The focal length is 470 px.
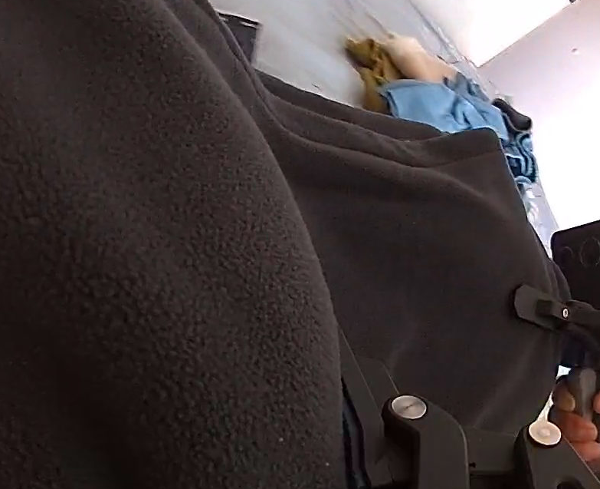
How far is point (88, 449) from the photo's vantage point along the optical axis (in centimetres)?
6.7

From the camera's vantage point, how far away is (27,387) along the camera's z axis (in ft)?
0.214

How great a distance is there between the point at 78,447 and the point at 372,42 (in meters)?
0.894

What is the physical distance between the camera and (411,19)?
1.287 meters

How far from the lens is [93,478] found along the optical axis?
67 mm

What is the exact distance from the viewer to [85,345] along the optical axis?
0.067m

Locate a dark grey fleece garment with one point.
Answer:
[115, 227]

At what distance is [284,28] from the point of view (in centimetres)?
67.5

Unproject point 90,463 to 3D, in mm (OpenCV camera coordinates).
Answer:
(-32, 37, 67)

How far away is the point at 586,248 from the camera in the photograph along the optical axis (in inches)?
15.67

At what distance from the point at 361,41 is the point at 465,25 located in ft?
4.251

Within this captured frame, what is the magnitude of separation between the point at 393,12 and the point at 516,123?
0.516m

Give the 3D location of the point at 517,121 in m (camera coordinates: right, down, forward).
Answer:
(0.465, -0.238, 0.898)

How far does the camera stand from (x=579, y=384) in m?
0.365
